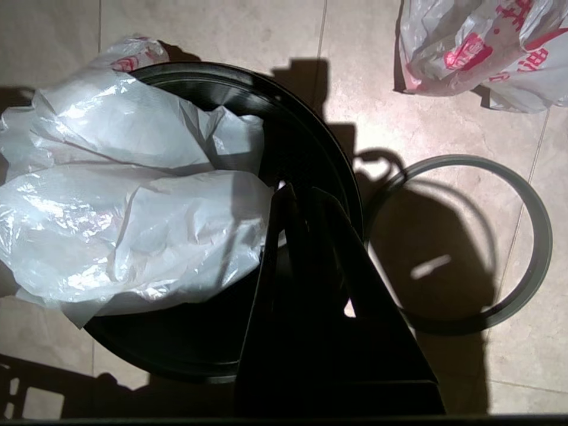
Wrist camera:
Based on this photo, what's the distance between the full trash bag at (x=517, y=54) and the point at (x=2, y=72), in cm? 64.2 centimeters
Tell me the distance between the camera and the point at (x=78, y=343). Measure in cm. 61.0 centimeters
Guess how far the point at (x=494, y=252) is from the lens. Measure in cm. 53.5 centimeters
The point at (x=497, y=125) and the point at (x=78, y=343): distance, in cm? 70.5 centimeters
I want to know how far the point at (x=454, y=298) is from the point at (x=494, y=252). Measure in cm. 8.5 centimeters
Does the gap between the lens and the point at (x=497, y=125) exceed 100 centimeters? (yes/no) no
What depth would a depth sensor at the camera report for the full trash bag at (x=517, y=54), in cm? 29.7 centimeters
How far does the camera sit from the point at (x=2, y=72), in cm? 53.9 centimeters
